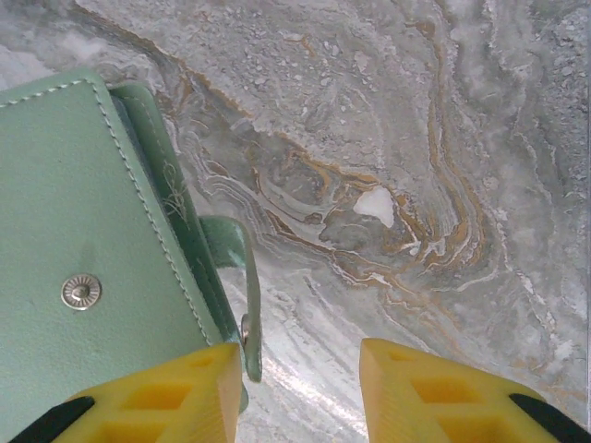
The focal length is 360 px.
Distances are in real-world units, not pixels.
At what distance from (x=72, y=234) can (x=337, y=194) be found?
12.8 cm

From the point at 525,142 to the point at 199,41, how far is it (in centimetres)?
18.7

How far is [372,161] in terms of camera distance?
185 mm

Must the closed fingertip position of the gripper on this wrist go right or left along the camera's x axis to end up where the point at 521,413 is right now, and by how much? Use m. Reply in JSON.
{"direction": "right", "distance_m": 0.035}

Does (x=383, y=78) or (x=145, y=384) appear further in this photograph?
(x=383, y=78)

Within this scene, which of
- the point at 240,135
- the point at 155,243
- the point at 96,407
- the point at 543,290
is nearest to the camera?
the point at 96,407

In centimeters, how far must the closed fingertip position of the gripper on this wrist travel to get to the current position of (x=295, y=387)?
11.7

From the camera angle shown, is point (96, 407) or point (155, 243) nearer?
point (96, 407)

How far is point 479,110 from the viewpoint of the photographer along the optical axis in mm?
170

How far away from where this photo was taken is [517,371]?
0.538 ft

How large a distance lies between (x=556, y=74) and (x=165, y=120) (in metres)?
0.21

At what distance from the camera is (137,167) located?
94 mm

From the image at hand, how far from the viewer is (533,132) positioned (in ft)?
0.54

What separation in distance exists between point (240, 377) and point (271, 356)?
0.370 feet

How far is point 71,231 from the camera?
0.09 metres

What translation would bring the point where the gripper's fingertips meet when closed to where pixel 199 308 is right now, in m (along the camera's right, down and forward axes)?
(-0.028, -0.011, 0.007)

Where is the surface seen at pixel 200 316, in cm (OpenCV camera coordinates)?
(-2.7, 2.6, 10.1)

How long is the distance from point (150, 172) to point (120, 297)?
3.6 centimetres

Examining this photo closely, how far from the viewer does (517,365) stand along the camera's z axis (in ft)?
0.54

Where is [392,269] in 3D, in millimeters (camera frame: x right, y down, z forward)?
(48, 24, 181)

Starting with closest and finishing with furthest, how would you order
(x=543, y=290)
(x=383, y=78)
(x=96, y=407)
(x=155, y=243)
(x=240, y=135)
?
1. (x=96, y=407)
2. (x=155, y=243)
3. (x=543, y=290)
4. (x=383, y=78)
5. (x=240, y=135)

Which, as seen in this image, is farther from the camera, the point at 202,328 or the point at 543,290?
the point at 543,290

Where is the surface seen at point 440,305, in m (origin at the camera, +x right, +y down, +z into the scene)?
(0.070, 0.040, 0.174)

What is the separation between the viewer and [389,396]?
0.07 meters

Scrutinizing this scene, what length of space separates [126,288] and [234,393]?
0.04 m

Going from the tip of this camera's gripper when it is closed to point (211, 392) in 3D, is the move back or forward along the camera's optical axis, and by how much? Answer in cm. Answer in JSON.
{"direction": "back", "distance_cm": 2.6}

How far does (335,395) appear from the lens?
190 millimetres
